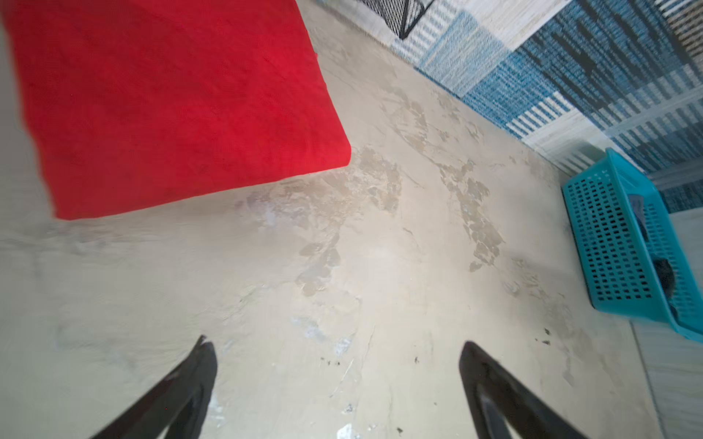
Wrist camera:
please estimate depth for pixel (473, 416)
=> 3.6 inches.
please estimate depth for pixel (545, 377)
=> 14.8 inches.
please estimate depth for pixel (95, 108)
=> 6.9 inches.
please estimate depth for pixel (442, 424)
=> 10.8 inches.
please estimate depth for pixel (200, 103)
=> 8.3 inches.
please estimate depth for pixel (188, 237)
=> 8.6 inches.
